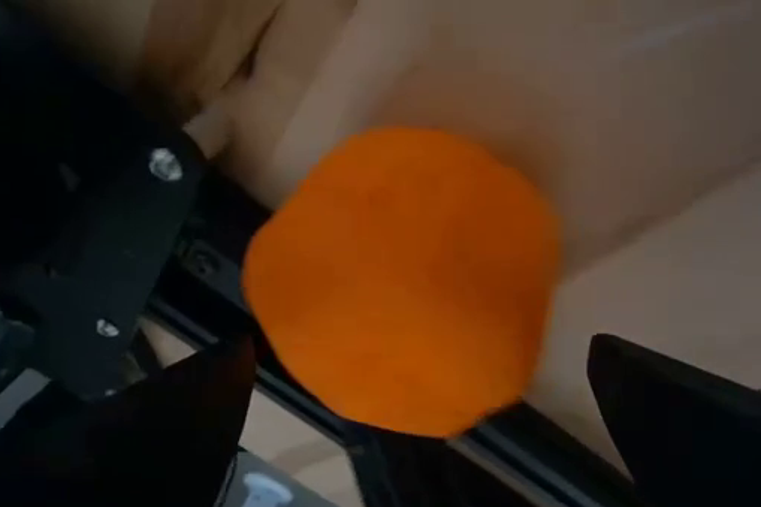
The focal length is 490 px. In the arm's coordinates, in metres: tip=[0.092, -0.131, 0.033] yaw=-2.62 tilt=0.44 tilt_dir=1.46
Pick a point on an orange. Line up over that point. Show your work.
Orange: pixel (402, 277)
Going straight down, the gripper lands at: (429, 358)
Gap right in the picture ≈ -0.008 m
Gap up in the picture ≈ 0.018 m
Picture right, in the arm's axes = (cos(yaw), sin(yaw)) = (cos(-2.62), sin(-2.62)) = (-0.867, -0.498)
Picture up, in the arm's axes = (-sin(yaw), cos(yaw)) = (0.498, -0.867)
Move = gap right × picture right + gap up × picture up = -0.008 × (-0.867, -0.498) + 0.018 × (0.498, -0.867) = (0.016, -0.012) m
New position = tip + move = (0.092, -0.131) + (0.016, -0.012) = (0.108, -0.143) m
Length of the move = √(0.016² + (-0.012)²) = 0.02000 m
Lined up before the move (within 0.02 m)? 0.02000 ≥ 0.02, so no
